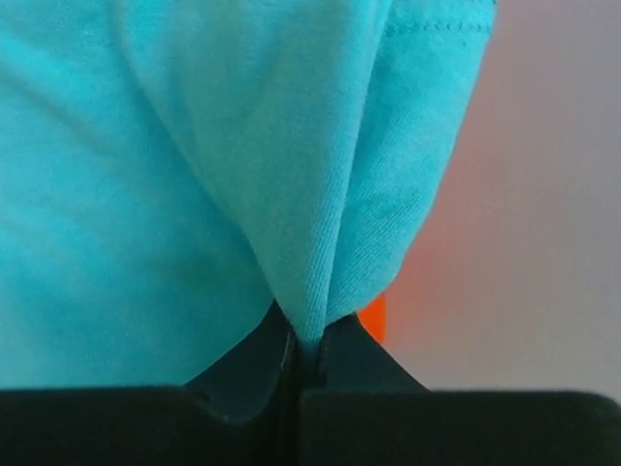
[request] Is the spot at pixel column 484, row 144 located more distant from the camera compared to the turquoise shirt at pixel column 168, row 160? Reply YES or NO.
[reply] YES
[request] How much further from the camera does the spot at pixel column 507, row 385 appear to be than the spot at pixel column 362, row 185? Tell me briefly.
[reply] Looks like 0.140 meters.
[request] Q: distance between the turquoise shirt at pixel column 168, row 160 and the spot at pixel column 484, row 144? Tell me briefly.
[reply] About 0.140 meters apart.
